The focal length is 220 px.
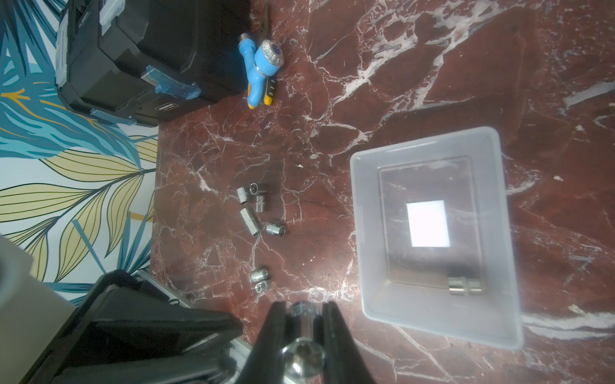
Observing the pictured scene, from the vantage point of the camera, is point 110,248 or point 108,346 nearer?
point 108,346

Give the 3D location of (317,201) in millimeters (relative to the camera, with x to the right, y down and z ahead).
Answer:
(23, 17, 312)

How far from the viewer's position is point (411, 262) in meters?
0.243

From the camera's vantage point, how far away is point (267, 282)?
0.356m

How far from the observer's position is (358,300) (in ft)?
0.908

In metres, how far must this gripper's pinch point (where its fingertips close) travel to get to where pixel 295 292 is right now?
0.255

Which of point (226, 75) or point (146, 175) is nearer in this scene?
point (226, 75)

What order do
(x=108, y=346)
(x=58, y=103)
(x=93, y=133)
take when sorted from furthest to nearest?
1. (x=93, y=133)
2. (x=58, y=103)
3. (x=108, y=346)

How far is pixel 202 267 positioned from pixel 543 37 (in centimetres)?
57.7

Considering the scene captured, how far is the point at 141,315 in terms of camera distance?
0.123m

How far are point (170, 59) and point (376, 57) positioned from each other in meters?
0.271

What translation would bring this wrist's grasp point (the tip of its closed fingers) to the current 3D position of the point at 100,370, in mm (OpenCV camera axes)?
(-96, 29, 7)

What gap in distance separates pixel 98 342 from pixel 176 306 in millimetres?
44

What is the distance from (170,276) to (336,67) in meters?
0.567

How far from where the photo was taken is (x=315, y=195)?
0.315 metres

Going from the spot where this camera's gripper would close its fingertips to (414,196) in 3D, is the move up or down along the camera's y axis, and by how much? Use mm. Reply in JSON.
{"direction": "up", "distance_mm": 43}

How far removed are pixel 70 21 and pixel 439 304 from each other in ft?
2.309

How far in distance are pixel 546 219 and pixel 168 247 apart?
0.660 metres

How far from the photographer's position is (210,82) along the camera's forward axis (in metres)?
0.347

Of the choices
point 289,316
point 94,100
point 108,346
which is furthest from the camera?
point 94,100

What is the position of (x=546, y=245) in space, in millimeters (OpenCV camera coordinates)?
(213, 46, 188)

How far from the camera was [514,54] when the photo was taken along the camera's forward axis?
0.201 m

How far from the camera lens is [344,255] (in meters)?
0.288

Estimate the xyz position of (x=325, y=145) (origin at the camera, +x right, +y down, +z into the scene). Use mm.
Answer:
(34, -57, 307)

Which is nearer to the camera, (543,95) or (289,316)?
(289,316)

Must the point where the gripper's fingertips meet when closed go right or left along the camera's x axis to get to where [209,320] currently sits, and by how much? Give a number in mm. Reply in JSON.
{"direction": "left", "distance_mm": 54}

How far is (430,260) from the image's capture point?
0.233m
